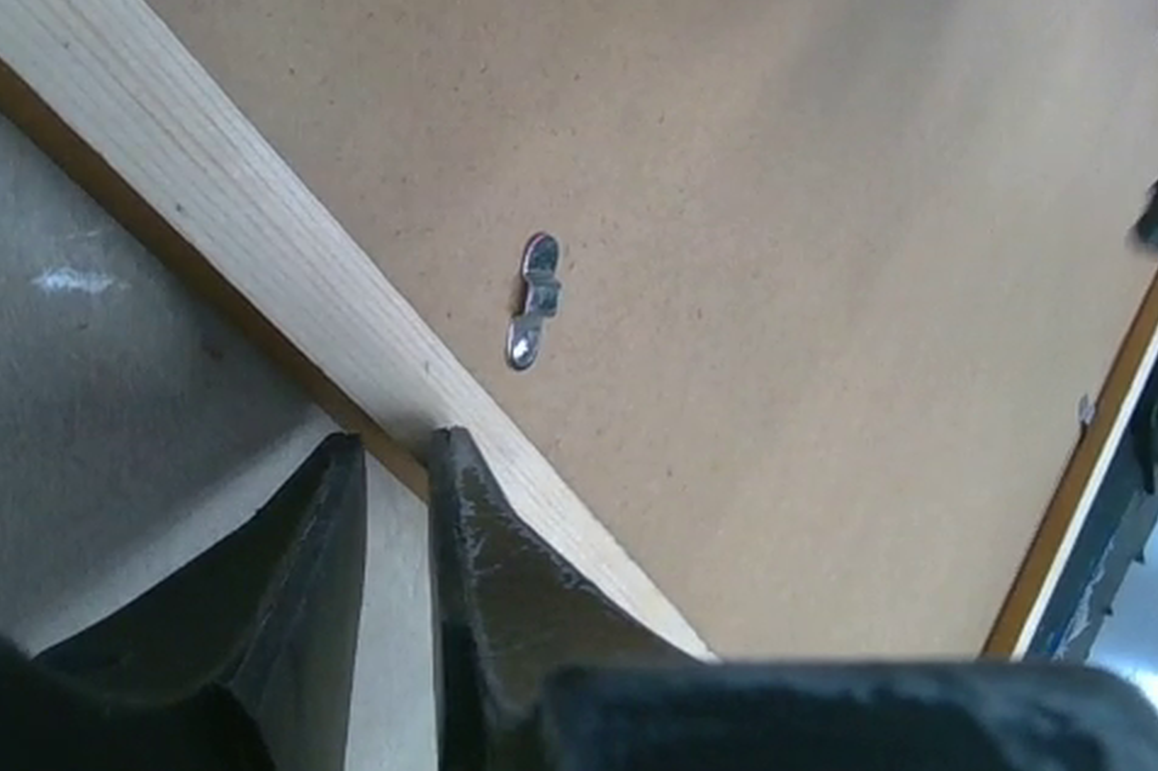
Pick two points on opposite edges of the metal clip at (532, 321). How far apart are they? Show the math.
Physical size ≈ 2.3 cm
Opposite edges: (524, 369), (548, 235)
Size in the image = √((548 - 524)² + (369 - 235)²) = 136 px
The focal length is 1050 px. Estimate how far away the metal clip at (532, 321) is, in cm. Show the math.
Depth = focal length · physical size / size in the image = 1050 · 2.3 / 136 = 17.8 cm
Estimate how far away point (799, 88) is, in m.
0.22
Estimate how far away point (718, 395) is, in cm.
22.4
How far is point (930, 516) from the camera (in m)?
0.33
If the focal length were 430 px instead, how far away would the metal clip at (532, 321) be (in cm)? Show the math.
Depth = focal length · physical size / size in the image = 430 · 2.3 / 136 = 7.3 cm
